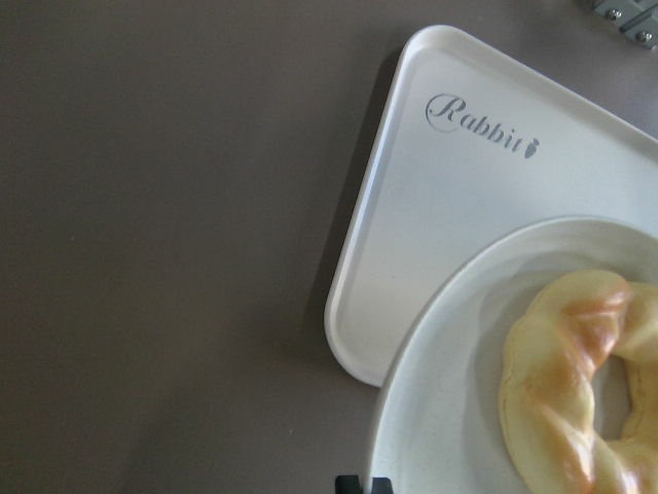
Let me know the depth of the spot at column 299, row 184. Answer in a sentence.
Relative to the camera, the spot at column 299, row 184 sits at a depth of 11.3 in.

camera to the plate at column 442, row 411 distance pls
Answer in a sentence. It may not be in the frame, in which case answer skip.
Looking through the camera, the plate at column 442, row 411 is about 7.0 in away.

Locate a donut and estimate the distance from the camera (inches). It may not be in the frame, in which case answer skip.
column 576, row 380, 6.7 in

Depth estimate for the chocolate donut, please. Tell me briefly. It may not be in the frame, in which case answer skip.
skip

